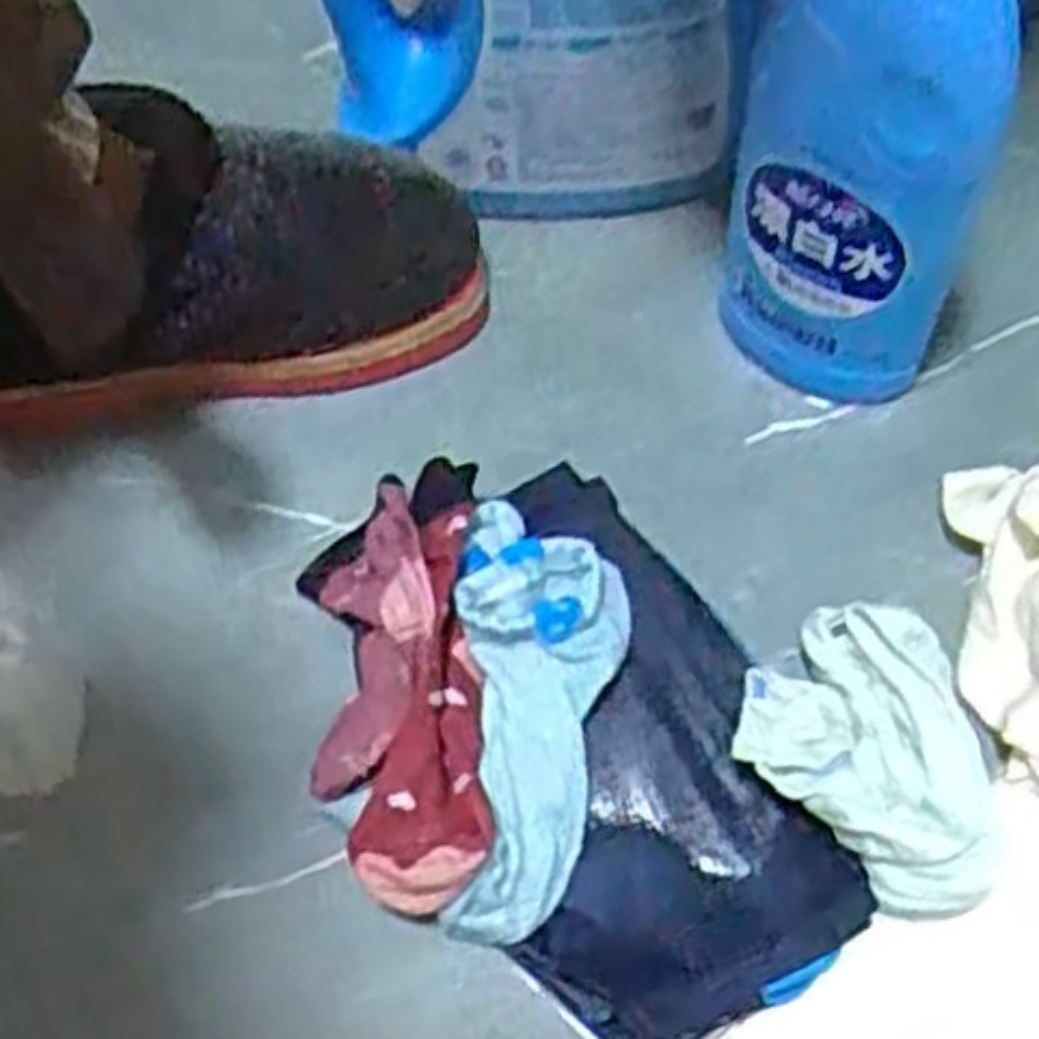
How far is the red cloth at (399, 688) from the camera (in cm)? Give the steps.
Opposite edges: (387, 476), (413, 921)
Physical span ≈ 16.4 cm
Span in the image = √((413 − 387)² + (921 − 476)²) = 446 px
Focal length ≈ 1430 px
Distance = focal length × physical span / span in the image = 1430 × 16.4 / 446 = 52.6 cm
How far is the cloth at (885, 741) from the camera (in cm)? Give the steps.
Opposite edges: (754, 668), (978, 905)
Physical span ≈ 11.6 cm
Span in the image = √((978 − 754)² + (905 − 668)²) = 326 px
Distance = focal length × physical span / span in the image = 1430 × 11.6 / 326 = 50.9 cm
